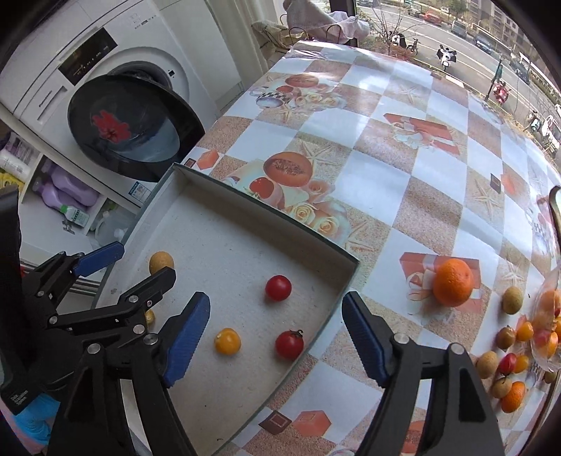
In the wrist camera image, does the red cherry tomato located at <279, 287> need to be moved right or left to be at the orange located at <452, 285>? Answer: Right
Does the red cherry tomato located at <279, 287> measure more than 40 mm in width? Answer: No
